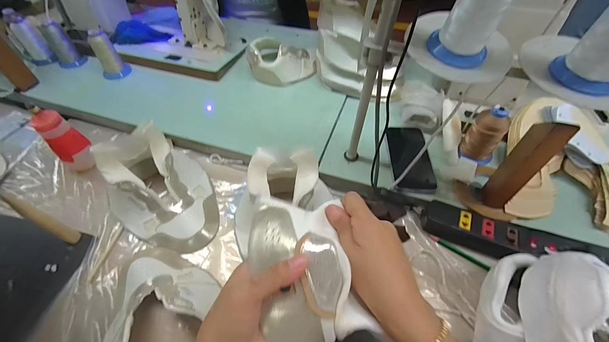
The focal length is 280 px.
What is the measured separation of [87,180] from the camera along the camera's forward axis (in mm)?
572

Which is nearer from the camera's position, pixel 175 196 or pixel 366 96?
pixel 366 96

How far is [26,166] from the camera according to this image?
1.984 feet

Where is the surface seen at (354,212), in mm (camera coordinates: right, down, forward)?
(50, 41, 280)

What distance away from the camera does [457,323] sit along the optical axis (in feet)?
1.33

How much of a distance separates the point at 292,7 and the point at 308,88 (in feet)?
1.35

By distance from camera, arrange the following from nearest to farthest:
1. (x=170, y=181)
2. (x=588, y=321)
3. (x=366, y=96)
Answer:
(x=588, y=321), (x=366, y=96), (x=170, y=181)

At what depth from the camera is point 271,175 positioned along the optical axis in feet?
1.61

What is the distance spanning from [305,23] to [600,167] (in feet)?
2.79

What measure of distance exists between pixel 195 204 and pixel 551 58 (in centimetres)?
56.4

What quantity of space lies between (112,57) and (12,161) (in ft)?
1.06

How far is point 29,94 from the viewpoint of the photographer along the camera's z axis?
2.419 ft

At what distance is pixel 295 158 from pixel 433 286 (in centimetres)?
29.1

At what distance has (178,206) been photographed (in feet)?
1.66

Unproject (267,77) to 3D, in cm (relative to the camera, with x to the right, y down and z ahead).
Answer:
(-9.1, -22.8, 68.9)

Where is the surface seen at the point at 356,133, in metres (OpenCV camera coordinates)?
(0.094, -0.068, 0.514)

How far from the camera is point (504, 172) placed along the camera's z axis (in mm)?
448

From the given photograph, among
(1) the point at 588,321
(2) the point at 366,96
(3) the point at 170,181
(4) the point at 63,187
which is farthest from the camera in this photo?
(4) the point at 63,187

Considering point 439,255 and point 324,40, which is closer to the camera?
point 439,255

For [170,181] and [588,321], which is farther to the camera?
[170,181]

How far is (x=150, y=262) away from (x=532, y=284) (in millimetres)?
538

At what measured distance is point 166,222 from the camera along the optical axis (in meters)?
0.49

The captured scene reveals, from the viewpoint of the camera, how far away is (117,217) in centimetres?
51.2
